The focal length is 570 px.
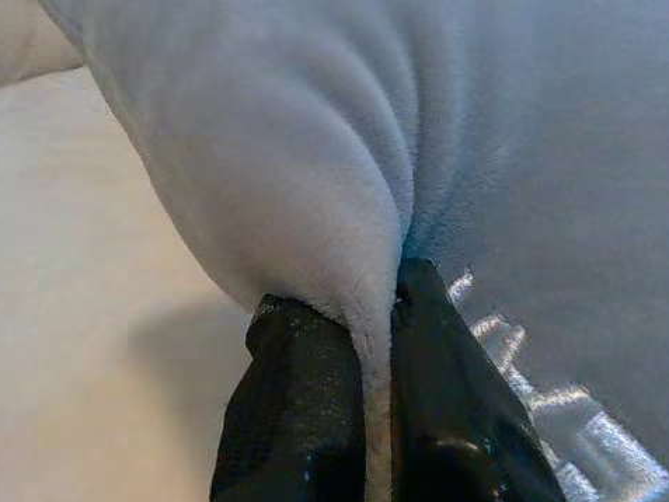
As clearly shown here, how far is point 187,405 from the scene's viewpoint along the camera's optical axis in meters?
0.342

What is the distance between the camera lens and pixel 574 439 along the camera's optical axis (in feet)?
0.264

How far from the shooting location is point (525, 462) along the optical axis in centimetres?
6.3

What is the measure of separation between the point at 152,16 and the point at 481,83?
0.077m

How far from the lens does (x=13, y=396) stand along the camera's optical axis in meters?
0.368

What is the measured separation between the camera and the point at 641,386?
3.38 inches

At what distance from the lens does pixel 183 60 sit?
0.368 feet

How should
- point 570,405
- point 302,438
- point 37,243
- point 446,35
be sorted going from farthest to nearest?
1. point 37,243
2. point 446,35
3. point 570,405
4. point 302,438

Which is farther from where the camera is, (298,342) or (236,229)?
(236,229)

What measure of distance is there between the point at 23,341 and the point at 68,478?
140 millimetres

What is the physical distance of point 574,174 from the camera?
107 millimetres

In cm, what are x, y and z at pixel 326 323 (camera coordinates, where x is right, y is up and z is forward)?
(-0.1, -1.0, 7.7)

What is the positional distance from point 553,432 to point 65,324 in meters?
0.409

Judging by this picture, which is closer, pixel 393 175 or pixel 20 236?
pixel 393 175

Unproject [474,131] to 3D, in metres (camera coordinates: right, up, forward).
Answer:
(0.025, 0.022, 0.105)

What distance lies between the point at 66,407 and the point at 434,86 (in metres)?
0.337

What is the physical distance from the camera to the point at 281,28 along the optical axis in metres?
0.100

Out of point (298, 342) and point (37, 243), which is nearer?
point (298, 342)

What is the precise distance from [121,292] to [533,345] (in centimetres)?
40.0

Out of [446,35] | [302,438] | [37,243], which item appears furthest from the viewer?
[37,243]

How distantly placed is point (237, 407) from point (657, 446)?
5.8 cm

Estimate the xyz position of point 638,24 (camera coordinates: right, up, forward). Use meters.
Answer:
(0.059, 0.044, 0.113)

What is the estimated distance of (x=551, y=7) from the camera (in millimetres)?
112
